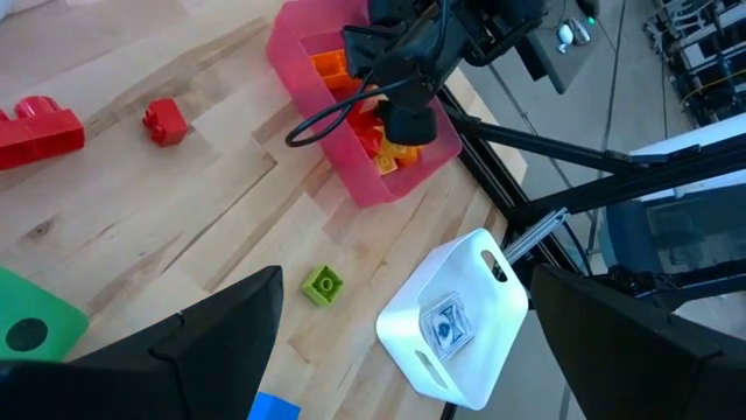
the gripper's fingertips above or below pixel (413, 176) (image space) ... below
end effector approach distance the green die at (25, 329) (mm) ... 75
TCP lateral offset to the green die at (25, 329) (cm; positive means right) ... -20.4
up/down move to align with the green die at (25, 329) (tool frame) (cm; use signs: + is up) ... -7.5
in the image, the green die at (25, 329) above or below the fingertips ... below
